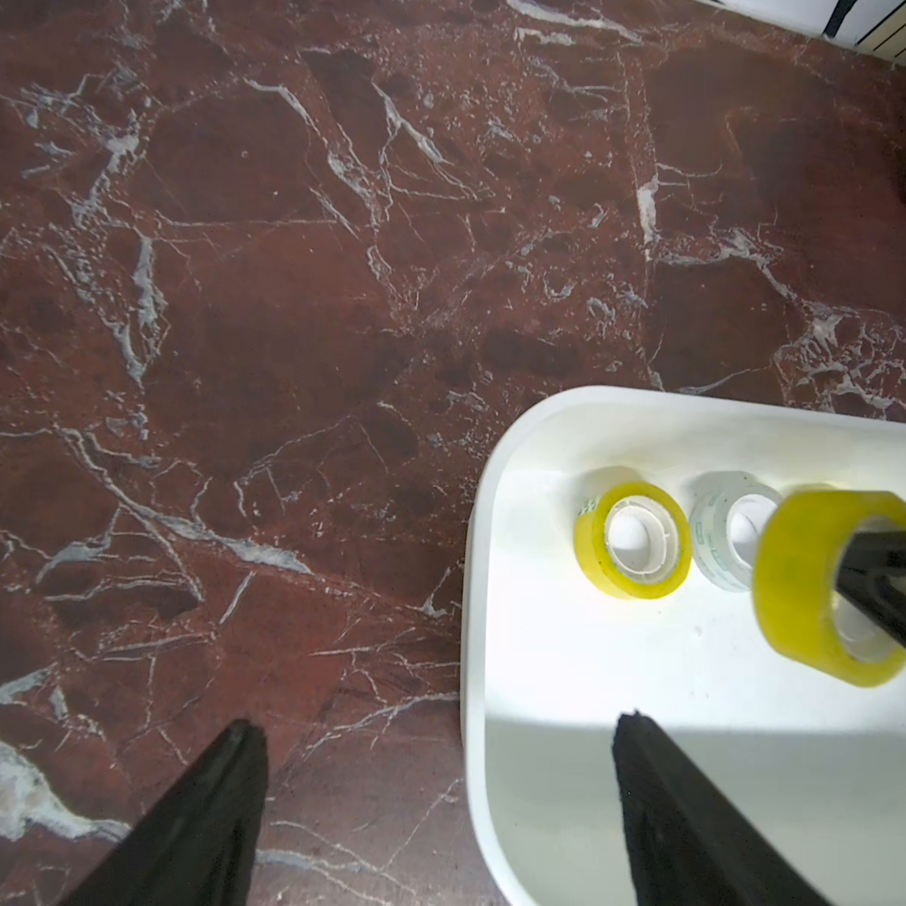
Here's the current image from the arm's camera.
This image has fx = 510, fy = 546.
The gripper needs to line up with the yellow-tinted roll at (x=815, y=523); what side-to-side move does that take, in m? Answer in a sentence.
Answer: The lateral shift required before the jaws line up with the yellow-tinted roll at (x=815, y=523) is 0.104 m right.
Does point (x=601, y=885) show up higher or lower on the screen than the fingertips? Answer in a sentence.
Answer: In the photo, point (x=601, y=885) appears lower than the fingertips.
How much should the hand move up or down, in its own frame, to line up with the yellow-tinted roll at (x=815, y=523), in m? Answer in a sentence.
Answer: In the end effector frame, the vertical misalignment between the approach axis and the yellow-tinted roll at (x=815, y=523) is 0.008 m up.
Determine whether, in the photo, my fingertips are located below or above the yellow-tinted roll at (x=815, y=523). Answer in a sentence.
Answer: The fingertips appear below the yellow-tinted roll at (x=815, y=523) in the photo.
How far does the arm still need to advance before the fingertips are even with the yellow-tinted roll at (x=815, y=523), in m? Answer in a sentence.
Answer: Projected onto the approach axis, the distance from the fingertips to the yellow-tinted roll at (x=815, y=523) comes to 0.054 m.
